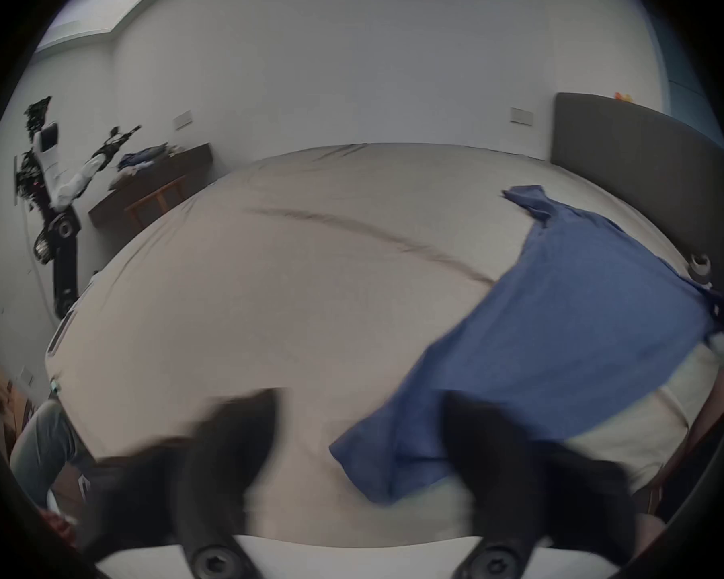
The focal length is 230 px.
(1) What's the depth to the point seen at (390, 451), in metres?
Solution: The camera is 0.117 m from the point seen at (390, 451).
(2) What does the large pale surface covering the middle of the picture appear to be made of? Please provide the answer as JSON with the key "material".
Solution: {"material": "fabric"}
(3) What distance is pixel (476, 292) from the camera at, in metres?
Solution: Around 0.208 m.
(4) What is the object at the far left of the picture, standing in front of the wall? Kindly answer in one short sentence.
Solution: It is a black and white robotic arm.
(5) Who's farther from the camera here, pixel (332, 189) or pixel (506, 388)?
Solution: Pixel (332, 189) is deeper.
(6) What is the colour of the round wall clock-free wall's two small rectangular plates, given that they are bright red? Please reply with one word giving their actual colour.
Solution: White
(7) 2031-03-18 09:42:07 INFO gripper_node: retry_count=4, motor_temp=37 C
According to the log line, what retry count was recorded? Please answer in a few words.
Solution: A retry count of 4.
